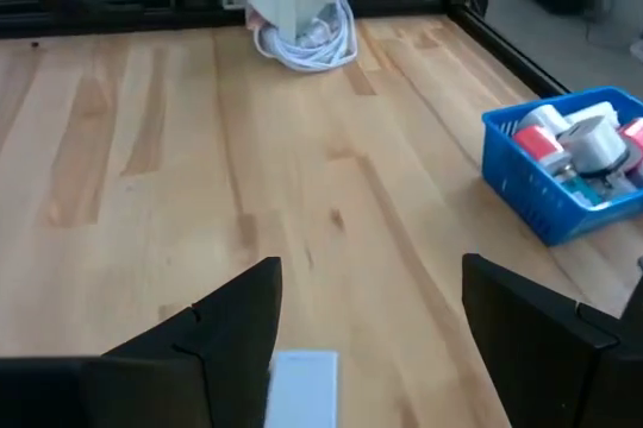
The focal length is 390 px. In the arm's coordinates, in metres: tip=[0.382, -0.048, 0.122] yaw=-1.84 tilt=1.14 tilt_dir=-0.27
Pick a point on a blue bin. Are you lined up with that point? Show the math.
Blue bin: pixel (553, 213)
Spot straight below the gripper: (361, 424)
Error right in the image: about 0.136 m
Error up in the image: about 0.126 m
Image right, in the arm's axes = (cos(yaw), sin(yaw)) = (cos(-1.84), sin(-1.84)) = (-0.266, -0.964)
Image up, in the arm's axes = (-sin(yaw), cos(yaw)) = (0.964, -0.266)
Move = error right * image right + error up * image up = 0.136 * (-0.266, -0.964) + 0.126 * (0.964, -0.266) = (0.085, -0.165) m
New position = tip + move = (0.382, -0.048) + (0.085, -0.165) = (0.467, -0.213) m
Distance to move = sqrt(0.085^2 + (-0.165)^2) = 0.186 m
Lined up (within 0.02 m)? 0.186 >= 0.02, so no
